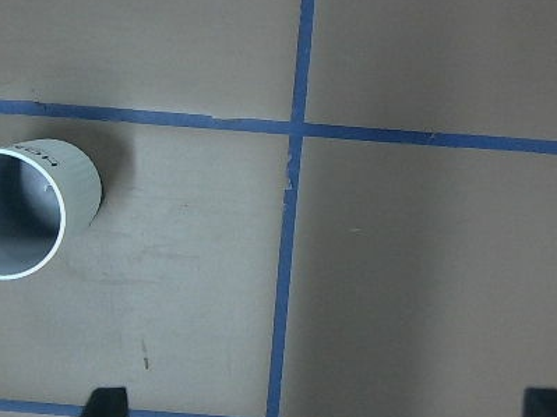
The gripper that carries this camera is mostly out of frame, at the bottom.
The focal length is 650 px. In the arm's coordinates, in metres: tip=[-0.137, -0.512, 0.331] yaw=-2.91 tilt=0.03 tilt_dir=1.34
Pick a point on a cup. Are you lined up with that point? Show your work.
Cup: at (4, 205)
Going straight down, the gripper lands at: (293, 189)
Offset right in the picture ~ -0.215 m
Offset up in the picture ~ -0.009 m
Picture right, in the arm's axes = (cos(yaw), sin(yaw)) = (cos(-2.91), sin(-2.91)) = (-0.973, -0.230)
Picture up, in the arm's axes = (-sin(yaw), cos(yaw)) = (0.230, -0.973)
Move = offset right * picture right + offset up * picture up = -0.215 * (-0.973, -0.230) + (-0.009) * (0.230, -0.973) = (0.207, 0.058) m
Target = tip + move = (-0.137, -0.512) + (0.207, 0.058) = (0.070, -0.454) m
Distance to move = sqrt(0.207**2 + 0.058**2) = 0.215 m
Lined up (within 0.02 m)? 0.215 >= 0.02, so no
